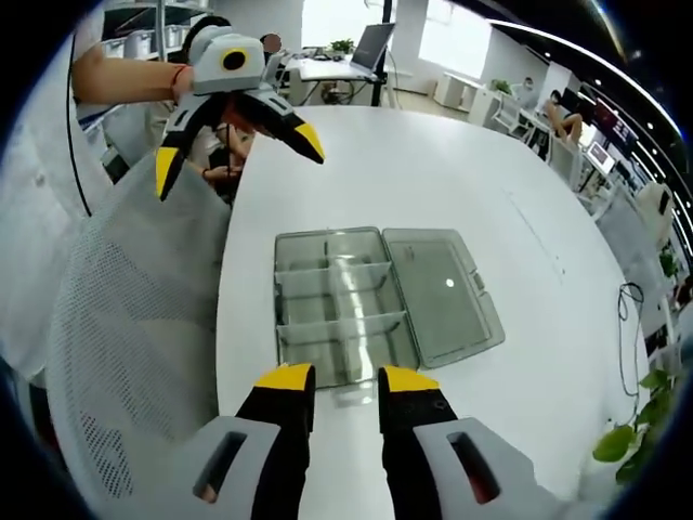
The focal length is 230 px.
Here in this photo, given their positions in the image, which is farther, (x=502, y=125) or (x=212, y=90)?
(x=502, y=125)

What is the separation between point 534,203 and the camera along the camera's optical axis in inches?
17.03

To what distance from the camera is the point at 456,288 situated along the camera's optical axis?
24.4 cm

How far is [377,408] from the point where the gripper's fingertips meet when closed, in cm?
10.1

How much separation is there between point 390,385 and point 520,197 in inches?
22.66

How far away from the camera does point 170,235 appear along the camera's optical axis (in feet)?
0.717

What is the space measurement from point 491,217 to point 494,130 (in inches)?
143.79

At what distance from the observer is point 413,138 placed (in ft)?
1.702

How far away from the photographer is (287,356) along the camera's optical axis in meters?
0.208

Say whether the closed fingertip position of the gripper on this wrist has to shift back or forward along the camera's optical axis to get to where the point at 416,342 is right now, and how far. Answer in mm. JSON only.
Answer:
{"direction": "forward", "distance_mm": 61}

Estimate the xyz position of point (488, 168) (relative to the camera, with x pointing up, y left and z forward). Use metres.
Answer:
(0.256, -0.375, 0.486)

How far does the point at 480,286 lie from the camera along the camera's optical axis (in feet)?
0.789

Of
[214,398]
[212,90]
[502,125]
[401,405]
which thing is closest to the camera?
[401,405]

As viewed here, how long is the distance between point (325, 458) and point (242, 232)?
0.960ft

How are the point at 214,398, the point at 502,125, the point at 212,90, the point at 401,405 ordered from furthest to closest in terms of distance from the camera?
the point at 502,125, the point at 214,398, the point at 212,90, the point at 401,405

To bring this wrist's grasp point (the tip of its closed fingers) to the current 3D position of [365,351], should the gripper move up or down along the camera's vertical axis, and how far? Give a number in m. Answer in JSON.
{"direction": "down", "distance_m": 0.025}

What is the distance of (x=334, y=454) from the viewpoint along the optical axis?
15.8cm

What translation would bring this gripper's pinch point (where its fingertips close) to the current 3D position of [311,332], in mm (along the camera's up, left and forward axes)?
(2, 36, 71)

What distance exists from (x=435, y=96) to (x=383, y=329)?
5.042 m

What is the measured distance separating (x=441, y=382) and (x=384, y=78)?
3.353ft

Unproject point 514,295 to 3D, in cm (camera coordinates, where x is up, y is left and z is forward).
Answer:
(-4.4, -24.6, 27.1)

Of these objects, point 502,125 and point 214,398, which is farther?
point 502,125

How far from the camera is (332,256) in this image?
27.6 centimetres

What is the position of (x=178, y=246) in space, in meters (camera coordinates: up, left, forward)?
(0.023, 0.211, 0.229)

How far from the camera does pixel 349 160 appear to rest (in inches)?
16.34

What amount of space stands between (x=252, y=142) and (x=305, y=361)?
48.3 cm

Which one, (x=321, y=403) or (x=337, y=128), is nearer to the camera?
(x=321, y=403)
